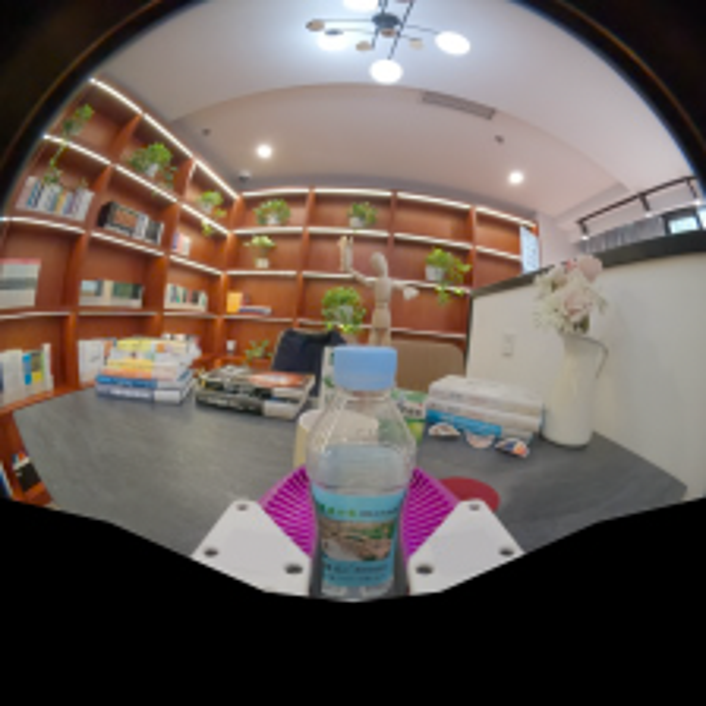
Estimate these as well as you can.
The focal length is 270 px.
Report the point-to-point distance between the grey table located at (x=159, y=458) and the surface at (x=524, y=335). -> about 1.026 m
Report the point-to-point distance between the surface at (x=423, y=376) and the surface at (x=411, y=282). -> about 1.475 m
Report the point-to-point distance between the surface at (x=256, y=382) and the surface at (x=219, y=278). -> about 2.467 m
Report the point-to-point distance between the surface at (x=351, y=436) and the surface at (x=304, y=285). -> about 2.583 m
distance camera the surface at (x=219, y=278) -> about 2.536 m
